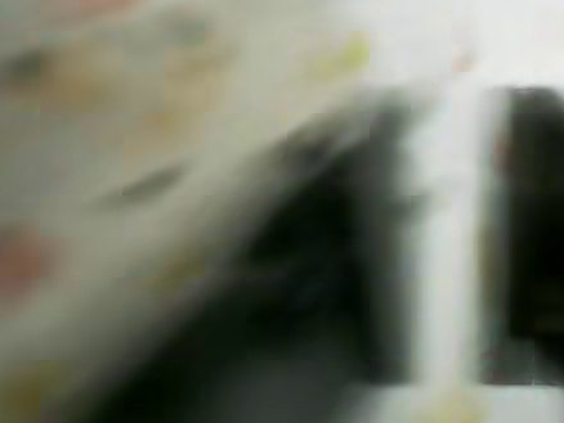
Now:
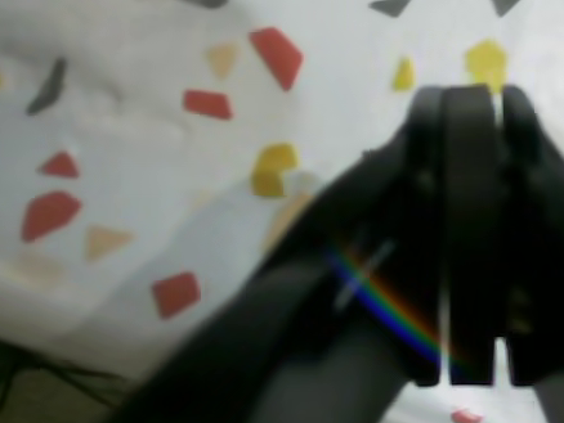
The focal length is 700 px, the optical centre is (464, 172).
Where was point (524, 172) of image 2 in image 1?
on the gripper
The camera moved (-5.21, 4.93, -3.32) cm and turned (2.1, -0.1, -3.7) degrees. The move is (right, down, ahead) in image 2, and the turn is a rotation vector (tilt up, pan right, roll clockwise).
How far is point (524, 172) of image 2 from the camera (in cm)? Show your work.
In image 1: it moves with the camera, so can't triangulate
Depth by eye: about 9.9 cm
